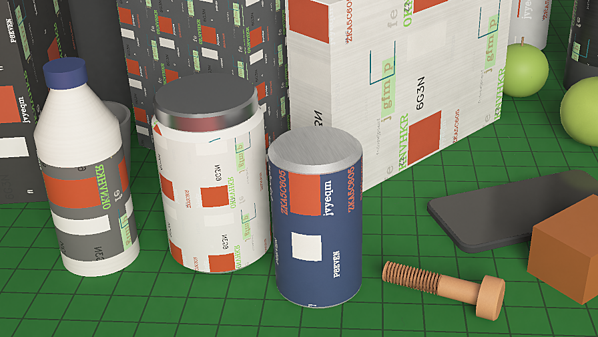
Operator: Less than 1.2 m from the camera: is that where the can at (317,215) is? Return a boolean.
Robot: True
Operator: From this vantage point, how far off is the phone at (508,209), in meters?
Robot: 0.666 m
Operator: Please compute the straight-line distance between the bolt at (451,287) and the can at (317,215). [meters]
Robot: 0.115 m
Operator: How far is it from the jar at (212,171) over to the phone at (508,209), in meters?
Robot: 0.265 m
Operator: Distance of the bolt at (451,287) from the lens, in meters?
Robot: 0.560 m
